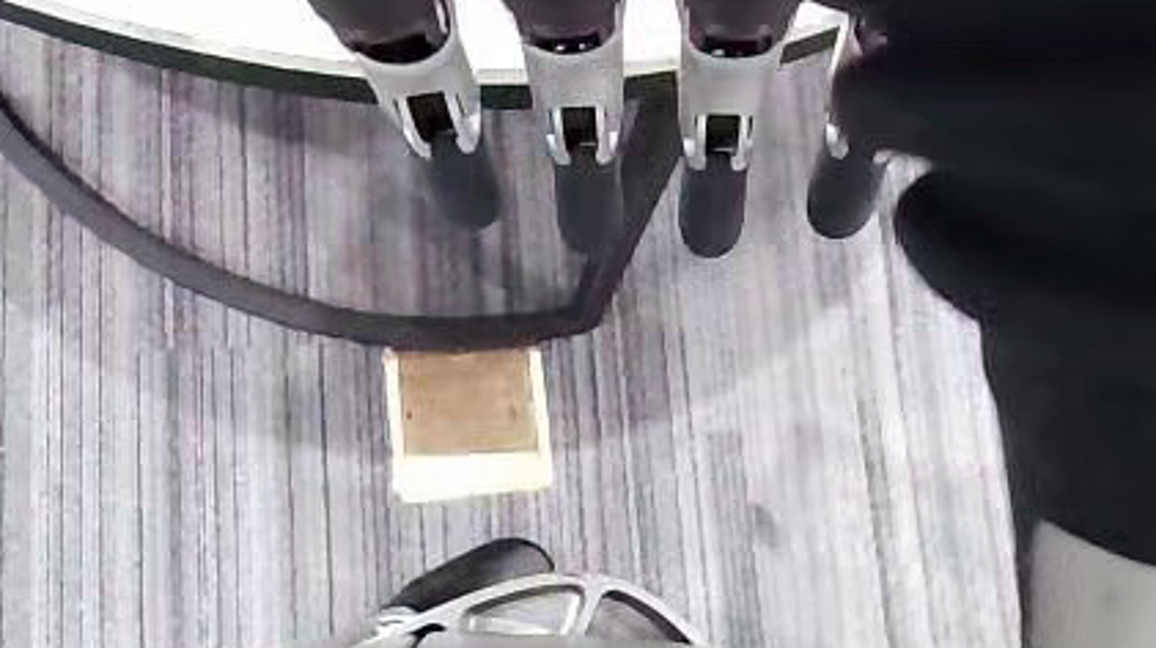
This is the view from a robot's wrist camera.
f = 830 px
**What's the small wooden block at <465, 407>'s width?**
101 mm

